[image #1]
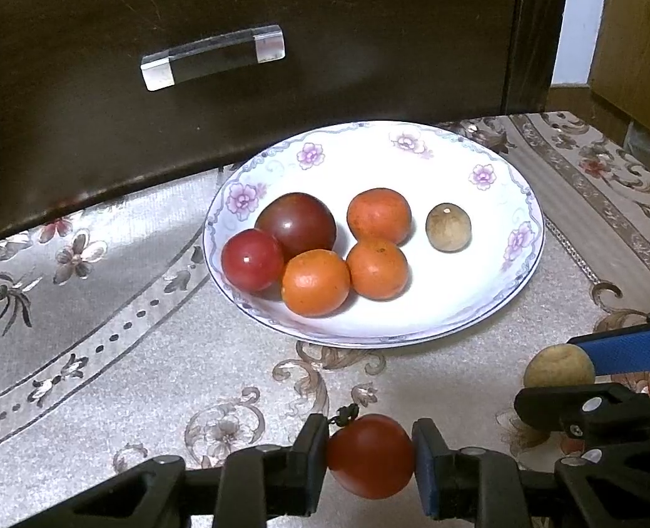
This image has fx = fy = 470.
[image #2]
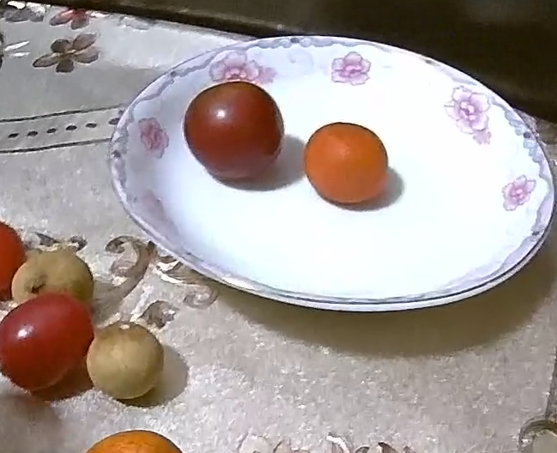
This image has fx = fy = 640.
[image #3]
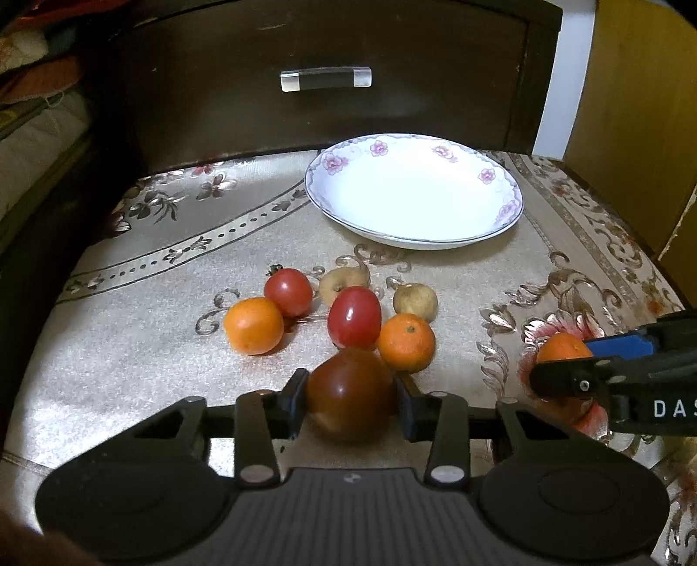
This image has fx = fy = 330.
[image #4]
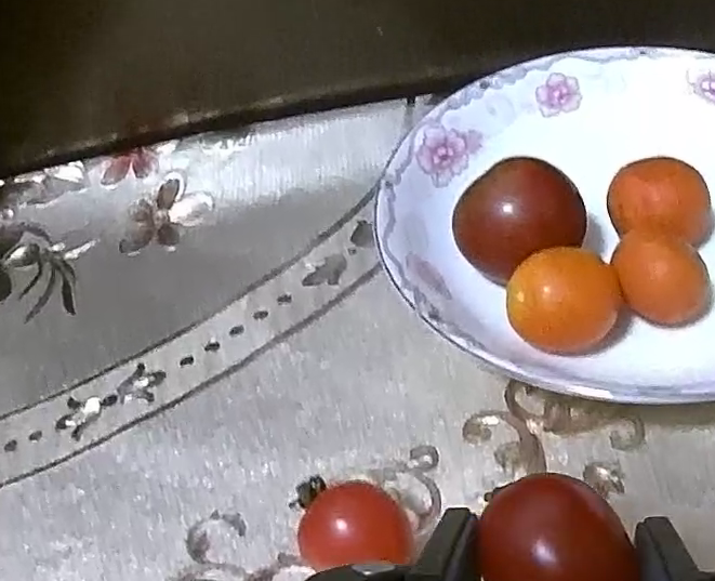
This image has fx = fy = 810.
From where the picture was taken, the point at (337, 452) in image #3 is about 5.7 inches away.
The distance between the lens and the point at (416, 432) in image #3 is 4.0 inches.
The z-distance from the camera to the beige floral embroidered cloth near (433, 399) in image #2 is 8.2 inches.
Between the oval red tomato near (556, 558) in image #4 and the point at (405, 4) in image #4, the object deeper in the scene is the point at (405, 4) in image #4.
